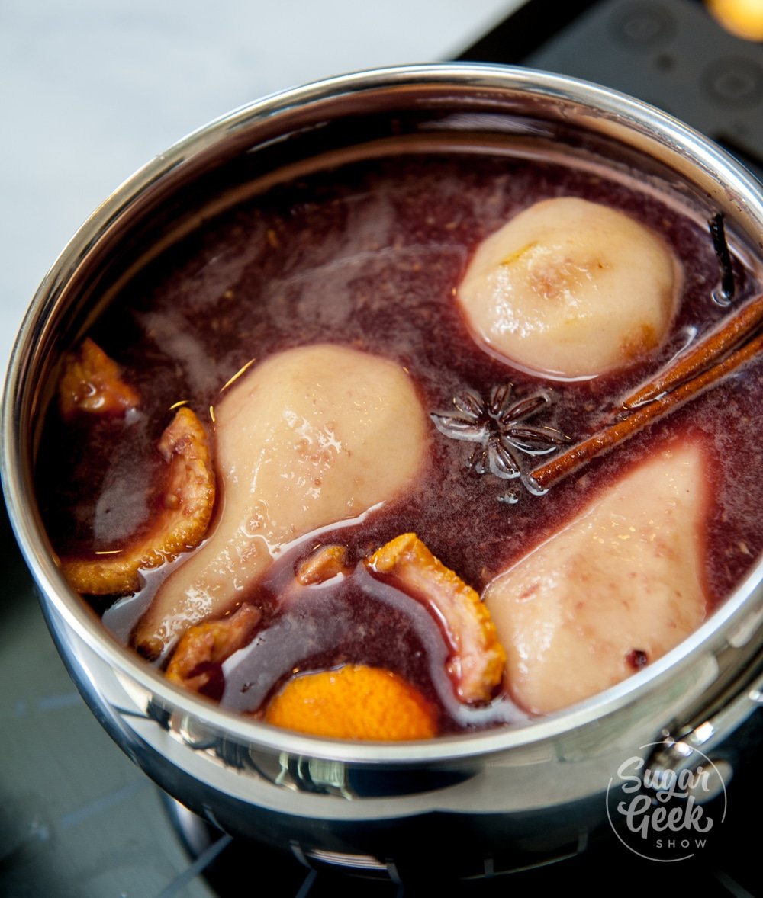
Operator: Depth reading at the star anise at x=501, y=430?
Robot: around 35.2 centimeters
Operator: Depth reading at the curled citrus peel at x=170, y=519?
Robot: around 34.8 centimeters
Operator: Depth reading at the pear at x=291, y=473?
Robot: around 34.8 centimeters
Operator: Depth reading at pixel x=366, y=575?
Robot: around 33.6 centimeters
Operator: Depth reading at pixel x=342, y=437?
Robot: around 35.3 centimeters
